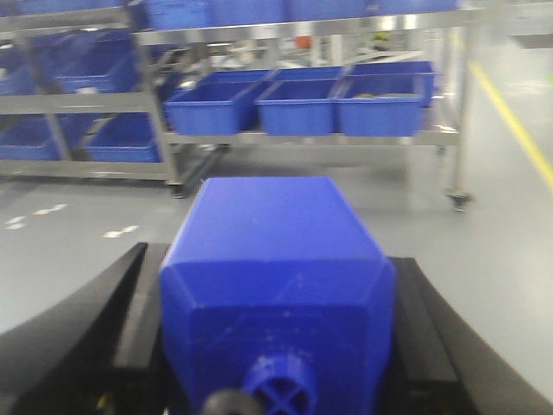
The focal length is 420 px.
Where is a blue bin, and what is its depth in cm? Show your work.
Location: (295, 107)
Edge pixels: (258, 107), (333, 107)
Size in pixels = 333 - 258 = 75 px
Real size: about 33.3 cm
Depth = focal length * real size / size in pixels = 420 * 33.3 / 75 = 186.5 cm
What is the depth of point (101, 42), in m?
2.527
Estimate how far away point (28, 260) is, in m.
1.957
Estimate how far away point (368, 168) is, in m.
2.451
